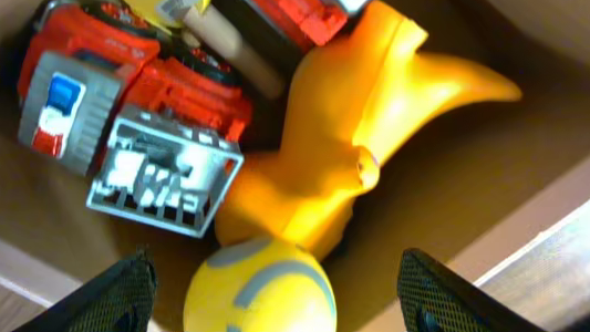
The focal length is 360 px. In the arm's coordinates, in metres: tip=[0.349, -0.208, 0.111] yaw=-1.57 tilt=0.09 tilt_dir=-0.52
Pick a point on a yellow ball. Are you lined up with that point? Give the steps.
Yellow ball: pixel (259, 296)
Where the gripper would land: (270, 159)
Gap right in the image ≈ -0.005 m
Gap up in the image ≈ -0.025 m
Image right, in the arm's axes = (cos(yaw), sin(yaw)) = (cos(-1.57), sin(-1.57)) = (0.001, -1.000)
Image up, in the arm's axes = (-sin(yaw), cos(yaw)) = (1.000, 0.001)
Move = gap right × image right + gap up × image up = -0.005 × (0.001, -1.000) + (-0.025) × (1.000, 0.001) = (-0.025, 0.005) m
Target = tip + move = (0.349, -0.208) + (-0.025, 0.005) = (0.324, -0.203) m
Distance to move = √((-0.025)² + 0.005²) = 0.025 m
Lined up (within 0.02 m)? 0.025 ≥ 0.02, so no
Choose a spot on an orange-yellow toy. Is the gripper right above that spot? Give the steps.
Orange-yellow toy: pixel (372, 89)
Where the gripper would land: (270, 159)
Gap right in the image ≈ 0.039 m
Gap up in the image ≈ 0.034 m
Image right, in the arm's axes = (cos(yaw), sin(yaw)) = (cos(-1.57), sin(-1.57)) = (0.001, -1.000)
Image up, in the arm's axes = (-sin(yaw), cos(yaw)) = (1.000, 0.001)
Move = gap right × image right + gap up × image up = 0.039 × (0.001, -1.000) + 0.034 × (1.000, 0.001) = (0.034, -0.039) m
Target = tip + move = (0.349, -0.208) + (0.034, -0.039) = (0.383, -0.247) m
Distance to move = √(0.034² + (-0.039)²) = 0.052 m
Lined up (within 0.02 m)? 0.052 ≥ 0.02, so no
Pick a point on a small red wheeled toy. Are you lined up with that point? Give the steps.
Small red wheeled toy: pixel (136, 116)
Where the gripper would land: (270, 159)
Gap right in the image ≈ -0.045 m
Gap up in the image ≈ 0.030 m
Image right, in the arm's axes = (cos(yaw), sin(yaw)) = (cos(-1.57), sin(-1.57)) = (0.001, -1.000)
Image up, in the arm's axes = (-sin(yaw), cos(yaw)) = (1.000, 0.001)
Move = gap right × image right + gap up × image up = -0.045 × (0.001, -1.000) + 0.030 × (1.000, 0.001) = (0.030, 0.045) m
Target = tip + move = (0.349, -0.208) + (0.030, 0.045) = (0.379, -0.163) m
Distance to move = √(0.030² + 0.045²) = 0.054 m
Lined up (within 0.02 m)? 0.054 ≥ 0.02, so no
